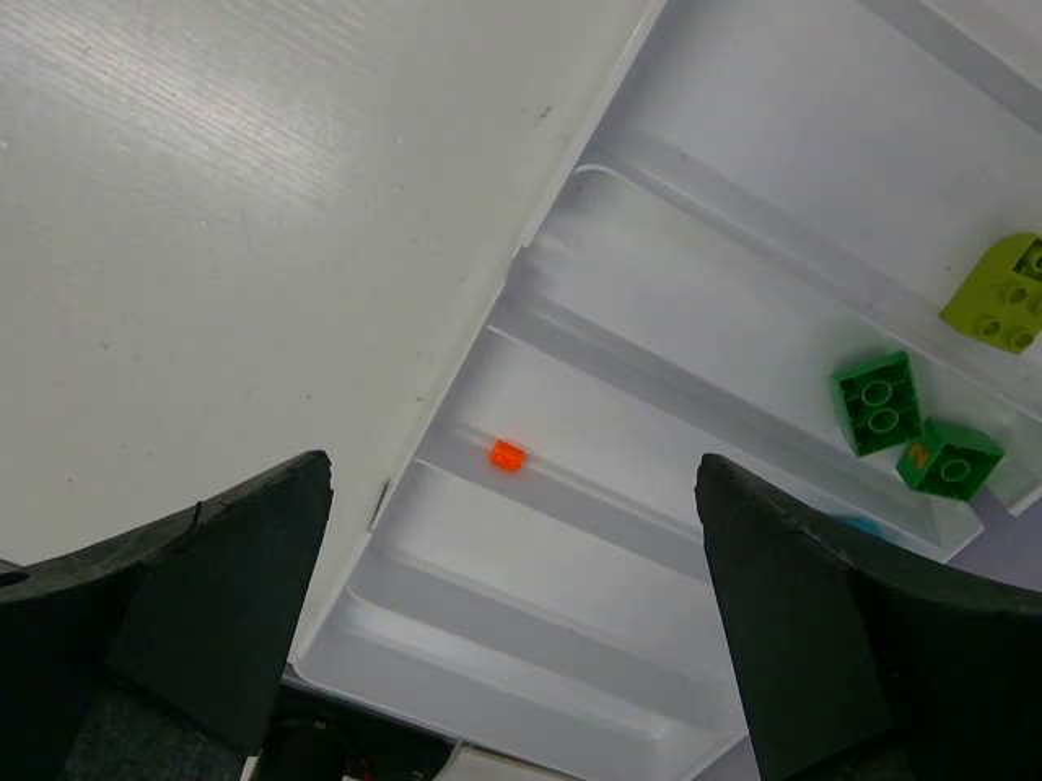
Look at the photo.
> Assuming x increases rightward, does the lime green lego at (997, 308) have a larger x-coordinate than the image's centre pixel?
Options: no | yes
yes
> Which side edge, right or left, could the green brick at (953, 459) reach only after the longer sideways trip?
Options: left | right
left
